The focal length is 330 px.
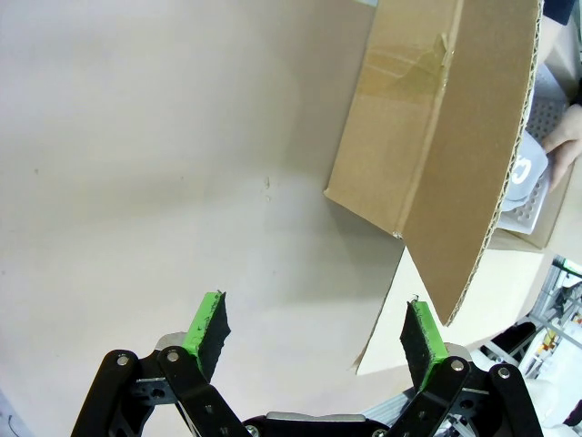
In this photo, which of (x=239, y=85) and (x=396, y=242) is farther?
(x=396, y=242)

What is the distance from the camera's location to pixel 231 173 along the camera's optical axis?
0.263m

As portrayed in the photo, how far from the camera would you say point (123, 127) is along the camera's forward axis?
0.685ft

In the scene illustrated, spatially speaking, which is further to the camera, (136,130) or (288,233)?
(288,233)

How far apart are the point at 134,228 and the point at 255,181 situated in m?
0.109

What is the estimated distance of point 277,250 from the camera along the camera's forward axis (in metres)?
0.310

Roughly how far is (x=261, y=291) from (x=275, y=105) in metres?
0.174

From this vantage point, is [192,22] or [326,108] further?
[326,108]

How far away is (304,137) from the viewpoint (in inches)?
11.23

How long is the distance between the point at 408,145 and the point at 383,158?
2.8 centimetres

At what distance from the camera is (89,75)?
0.598 feet

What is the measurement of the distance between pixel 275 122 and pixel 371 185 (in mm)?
96

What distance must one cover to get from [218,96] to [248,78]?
2.9 centimetres

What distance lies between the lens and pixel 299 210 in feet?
1.011

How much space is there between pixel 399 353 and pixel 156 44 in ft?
1.687

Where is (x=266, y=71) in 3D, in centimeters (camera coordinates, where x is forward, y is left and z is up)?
(24.8, 2.5, 13.5)

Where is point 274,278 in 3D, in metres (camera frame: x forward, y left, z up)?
(0.319, 0.023, -0.043)

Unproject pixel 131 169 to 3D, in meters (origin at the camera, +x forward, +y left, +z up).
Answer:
(0.222, 0.125, 0.049)

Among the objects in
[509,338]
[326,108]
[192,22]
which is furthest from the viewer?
[509,338]

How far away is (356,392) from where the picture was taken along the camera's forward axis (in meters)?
0.464

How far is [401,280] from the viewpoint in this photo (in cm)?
41.6

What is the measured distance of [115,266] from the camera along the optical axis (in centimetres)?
23.7

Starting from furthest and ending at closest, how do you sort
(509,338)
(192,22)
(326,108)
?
(509,338), (326,108), (192,22)
